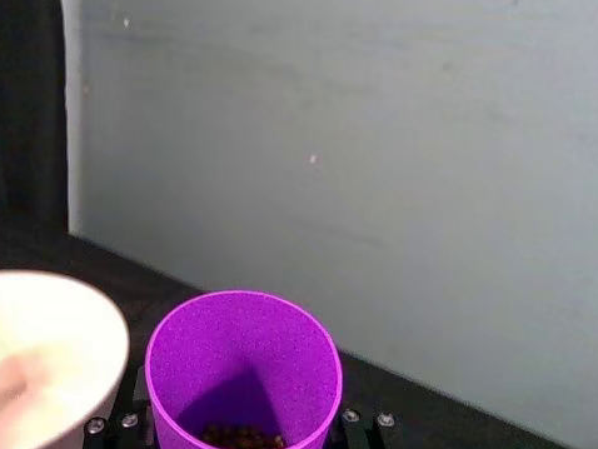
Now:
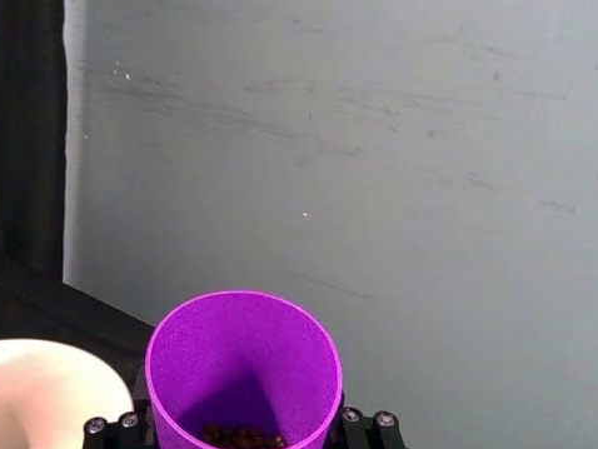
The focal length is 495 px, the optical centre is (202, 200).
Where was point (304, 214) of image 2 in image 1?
[311, 158]
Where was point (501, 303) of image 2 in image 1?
[515, 242]
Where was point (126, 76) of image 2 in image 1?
[125, 22]
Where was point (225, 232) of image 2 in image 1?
[231, 180]
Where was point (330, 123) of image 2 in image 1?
[337, 60]
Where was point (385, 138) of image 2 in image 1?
[395, 73]
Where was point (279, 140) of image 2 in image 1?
[284, 82]
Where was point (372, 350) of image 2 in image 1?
[382, 295]
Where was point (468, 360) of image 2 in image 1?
[480, 302]
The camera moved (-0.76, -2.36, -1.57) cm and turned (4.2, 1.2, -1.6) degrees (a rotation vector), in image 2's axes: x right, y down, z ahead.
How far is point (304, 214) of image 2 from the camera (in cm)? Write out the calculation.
Match in image 1: (311, 158)
Lens distortion: small
Without the rotation = (311, 158) rotated by (-4.2, -1.2, 1.6) degrees = (300, 197)
Shift in y = 197 − 214 = -17 px
Pixels from centre = 197 − 200 = -3 px
Depth = (focal length × move down − pixels from centre × move ahead) ÷ shift = (495 × (-2.36) − (-3) × (-1.57)) ÷ (-17) = (-1168.2 − 4.71) ÷ (-17) = -1172.91 ÷ (-17) = 69.0 cm
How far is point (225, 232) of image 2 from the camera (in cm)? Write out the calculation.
Match in image 1: (231, 180)
Lens distortion: small
Without the rotation = (231, 180) rotated by (-4.2, -1.2, 1.6) degrees = (221, 217)
Shift in y = 217 − 232 = -15 px
Pixels from centre = 217 − 200 = 17 px
Depth = (focal length × move down − pixels from centre × move ahead) ÷ shift = (495 × (-2.36) − 17 × (-1.57)) ÷ (-15) = (-1168.2 − (-26.69)) ÷ (-15) = -1141.51 ÷ (-15) = 76.1 cm
